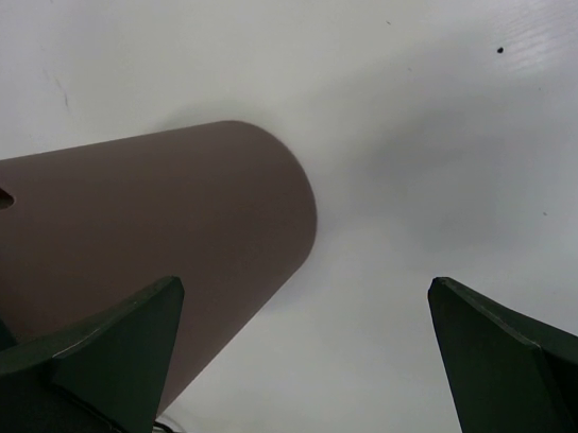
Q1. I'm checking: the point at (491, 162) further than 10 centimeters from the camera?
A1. Yes.

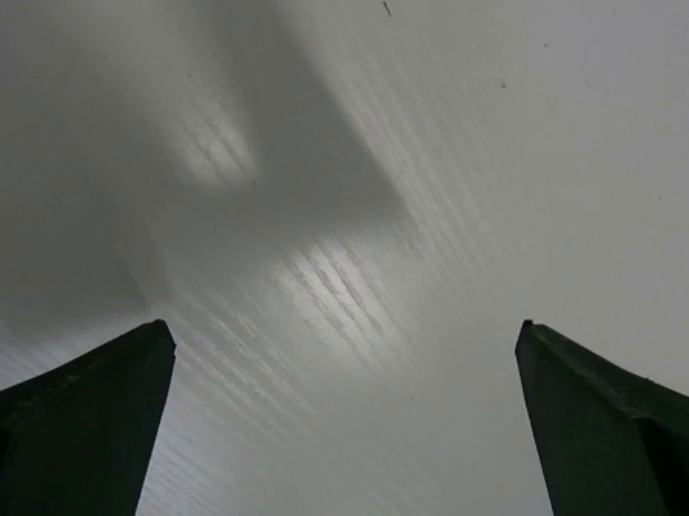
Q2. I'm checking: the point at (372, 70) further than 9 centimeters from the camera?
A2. Yes.

